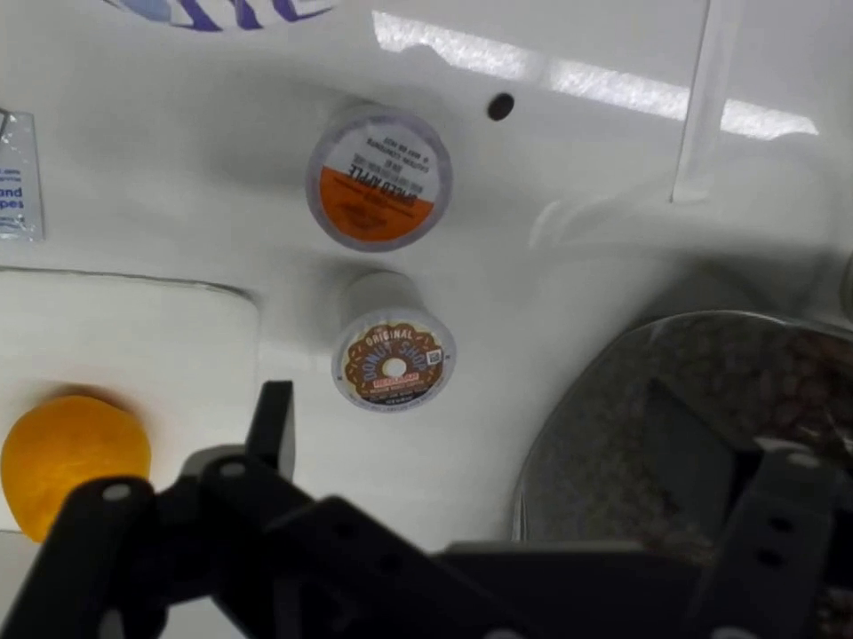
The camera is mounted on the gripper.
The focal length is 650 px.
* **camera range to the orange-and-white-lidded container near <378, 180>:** 0.219 m.
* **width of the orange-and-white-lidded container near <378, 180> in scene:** 0.050 m.
